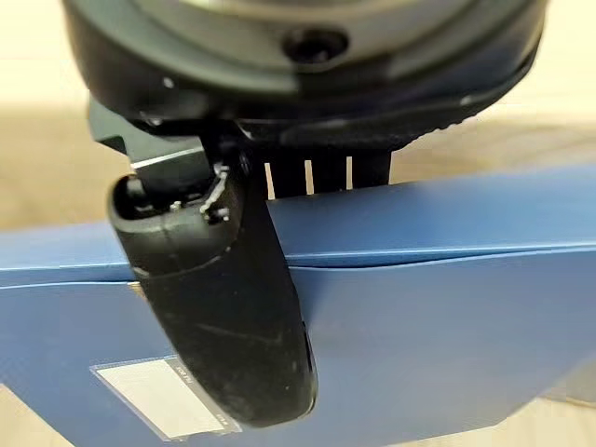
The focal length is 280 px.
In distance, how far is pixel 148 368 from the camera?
0.306 feet

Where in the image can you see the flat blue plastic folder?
(418, 317)

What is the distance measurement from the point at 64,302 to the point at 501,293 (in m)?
0.120

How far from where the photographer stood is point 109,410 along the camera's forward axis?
0.125m

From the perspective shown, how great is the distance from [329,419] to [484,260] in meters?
0.137

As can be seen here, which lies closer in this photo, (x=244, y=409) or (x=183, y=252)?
(x=183, y=252)

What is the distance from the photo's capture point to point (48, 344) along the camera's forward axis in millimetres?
84

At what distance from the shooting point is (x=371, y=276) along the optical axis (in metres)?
0.074

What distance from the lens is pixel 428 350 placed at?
11.5 cm

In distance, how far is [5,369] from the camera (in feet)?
0.302

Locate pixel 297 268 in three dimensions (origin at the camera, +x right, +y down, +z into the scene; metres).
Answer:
(0.000, 0.009, 0.068)

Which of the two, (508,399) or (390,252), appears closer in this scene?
(390,252)

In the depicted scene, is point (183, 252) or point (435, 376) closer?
point (183, 252)

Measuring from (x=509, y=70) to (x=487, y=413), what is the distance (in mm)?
201

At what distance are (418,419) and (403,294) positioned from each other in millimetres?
137

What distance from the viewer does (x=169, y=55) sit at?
38 millimetres

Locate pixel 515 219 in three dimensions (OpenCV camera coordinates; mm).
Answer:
(56, -4, 72)

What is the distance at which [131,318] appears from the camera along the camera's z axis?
7.7cm
